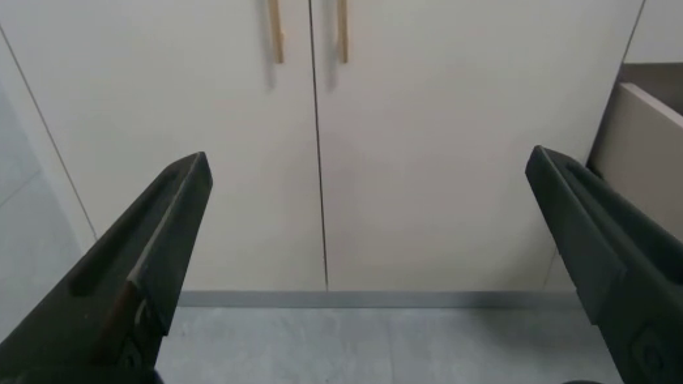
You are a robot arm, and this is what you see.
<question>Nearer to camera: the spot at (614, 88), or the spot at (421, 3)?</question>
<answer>The spot at (421, 3).</answer>
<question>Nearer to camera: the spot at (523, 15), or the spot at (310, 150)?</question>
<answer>The spot at (523, 15).</answer>
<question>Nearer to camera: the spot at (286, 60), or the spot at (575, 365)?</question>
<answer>The spot at (286, 60).</answer>
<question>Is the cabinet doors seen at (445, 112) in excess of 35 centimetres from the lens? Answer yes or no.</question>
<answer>Yes.</answer>
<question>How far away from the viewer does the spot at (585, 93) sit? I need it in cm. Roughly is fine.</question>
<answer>About 57 centimetres.</answer>
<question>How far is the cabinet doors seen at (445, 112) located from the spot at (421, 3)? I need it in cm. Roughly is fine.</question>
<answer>About 15 centimetres.</answer>
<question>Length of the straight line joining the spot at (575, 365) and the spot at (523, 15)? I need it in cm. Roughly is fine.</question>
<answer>About 63 centimetres.</answer>
